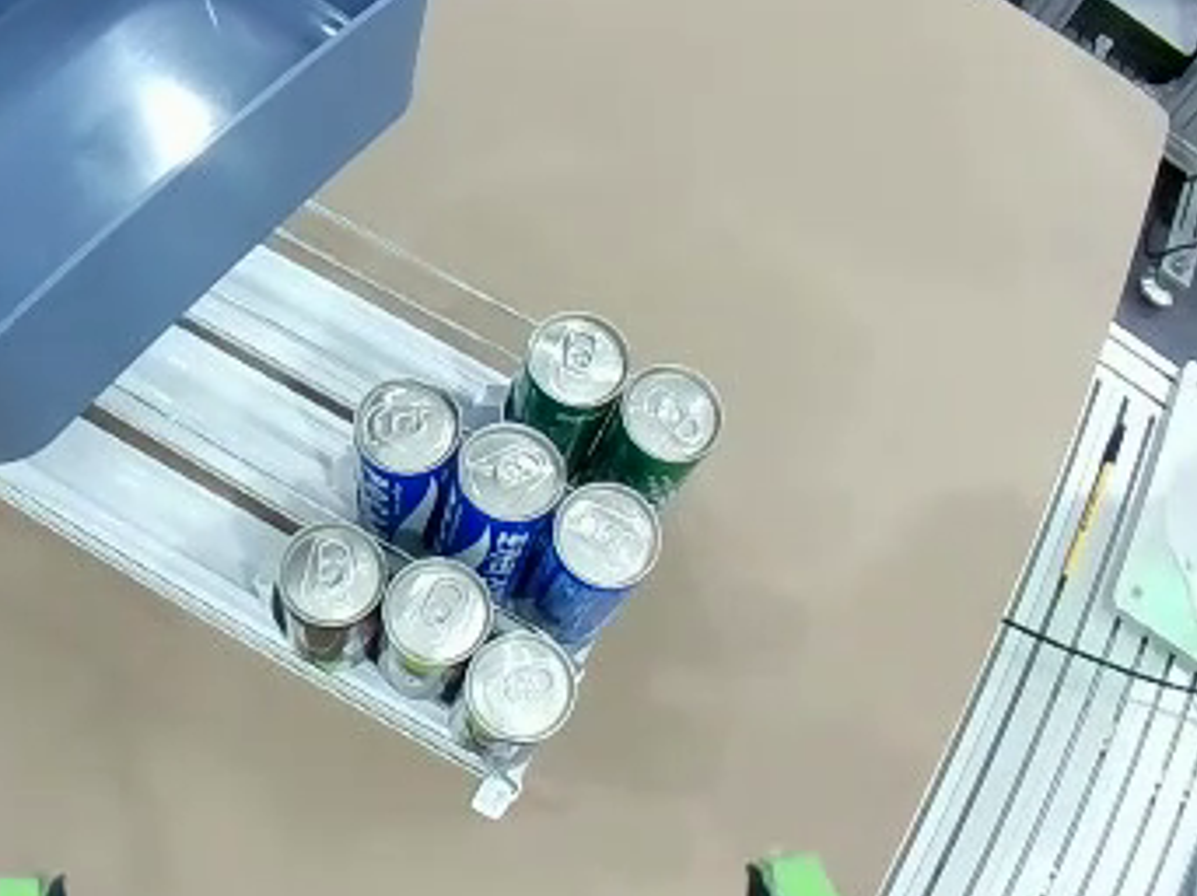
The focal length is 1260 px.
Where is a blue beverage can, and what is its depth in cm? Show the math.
Position in the image: (512, 477)
Edges: (451, 483), (543, 527)
Size in pixels = sqrt((543 - 451)^2 + (527 - 483)^2) = 102 px
True size: about 4.3 cm
Depth = focal length * true size / size in pixels = 1260 * 4.3 / 102 = 53.1 cm
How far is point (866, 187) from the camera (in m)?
0.806
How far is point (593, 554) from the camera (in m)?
0.537
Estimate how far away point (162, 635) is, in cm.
69.0
